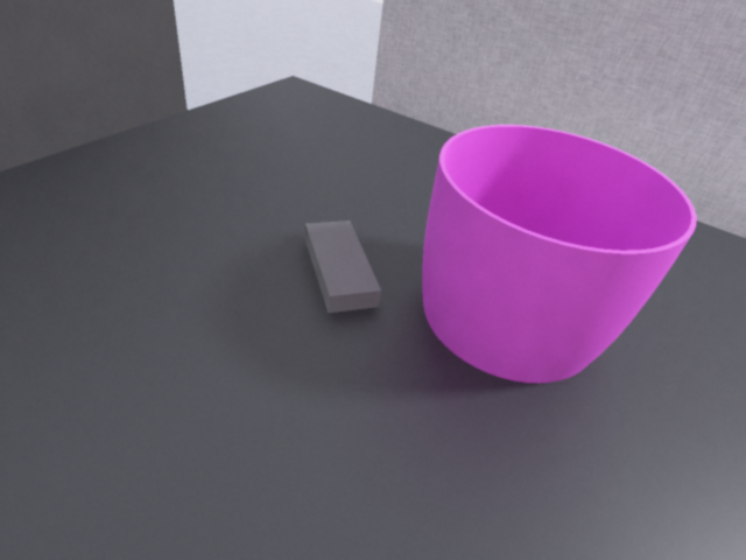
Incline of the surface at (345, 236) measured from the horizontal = 0°
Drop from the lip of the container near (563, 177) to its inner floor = 0.100m
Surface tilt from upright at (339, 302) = 0°
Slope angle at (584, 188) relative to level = 88°
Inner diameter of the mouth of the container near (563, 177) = 0.132m
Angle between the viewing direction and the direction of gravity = 50°
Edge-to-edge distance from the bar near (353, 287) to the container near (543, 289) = 0.027m
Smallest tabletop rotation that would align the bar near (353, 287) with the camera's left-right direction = 73°
